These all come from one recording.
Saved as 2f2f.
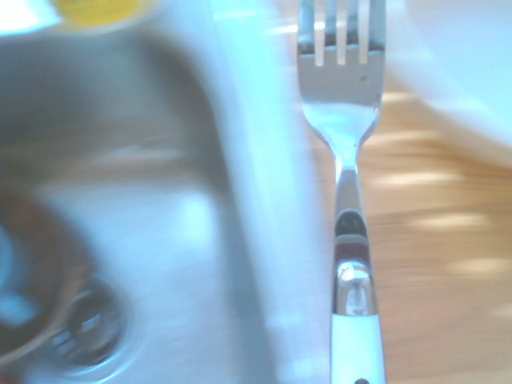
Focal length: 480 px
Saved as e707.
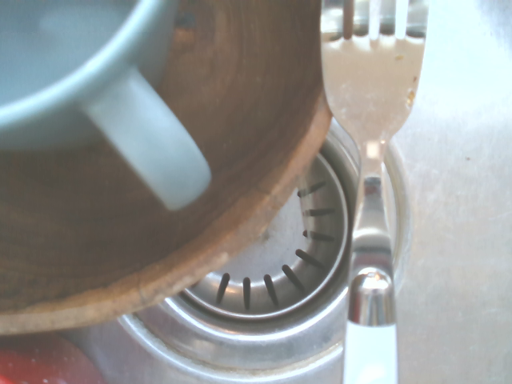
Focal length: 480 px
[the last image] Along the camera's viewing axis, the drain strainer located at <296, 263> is 0.199m out.
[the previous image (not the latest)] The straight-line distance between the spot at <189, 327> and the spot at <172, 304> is 0.027m.
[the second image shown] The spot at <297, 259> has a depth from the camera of 0.199m.
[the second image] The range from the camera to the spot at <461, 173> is 0.195m.
